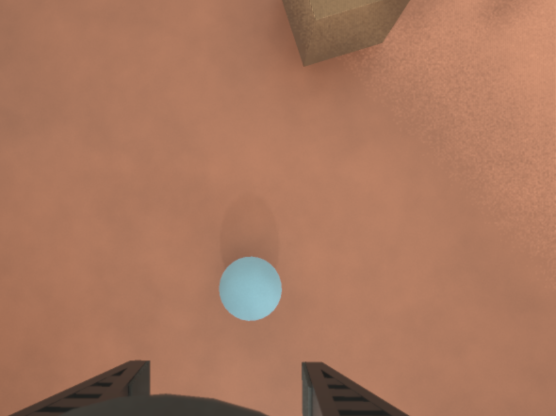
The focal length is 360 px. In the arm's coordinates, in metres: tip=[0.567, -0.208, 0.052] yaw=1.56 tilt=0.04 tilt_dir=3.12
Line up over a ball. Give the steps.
Ball: at (250, 288)
Where the gripper would land: (244, 302)
Error right in the picture ≈ 0.003 m
Error up in the picture ≈ 0.008 m
Picture right, in the arm's axes = (cos(yaw), sin(yaw)) = (cos(1.56), sin(1.56)) = (0.011, 1.000)
Picture up, in the arm's axes = (-sin(yaw), cos(yaw)) = (-1.000, 0.011)
Move = error right * picture right + error up * picture up = 0.003 * (0.011, 1.000) + 0.008 * (-1.000, 0.011) = (-0.008, 0.003) m
Goal = tip + move = (0.567, -0.208) + (-0.008, 0.003) = (0.559, -0.205) m
Length of the move = sqrt((-0.008)^2 + 0.003^2) = 0.009 m
Lined up already (within 0.02 m)? 0.009 < 0.02, so yes
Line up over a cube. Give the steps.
Cube: at (342, 11)
Where the gripper would land: (244, 302)
Error right in the picture ≈ 0.054 m
Error up in the picture ≈ 0.165 m
Picture right, in the arm's axes = (cos(yaw), sin(yaw)) = (cos(1.56), sin(1.56)) = (0.011, 1.000)
Picture up, in the arm's axes = (-sin(yaw), cos(yaw)) = (-1.000, 0.011)
Move = error right * picture right + error up * picture up = 0.054 * (0.011, 1.000) + 0.165 * (-1.000, 0.011) = (-0.164, 0.056) m
Goal = tip + move = (0.567, -0.208) + (-0.164, 0.056) = (0.403, -0.152) m
Length of the move = sqrt((-0.164)^2 + 0.056^2) = 0.173 m
Lined up already (within 0.02 m)? 0.173 >= 0.02, so no
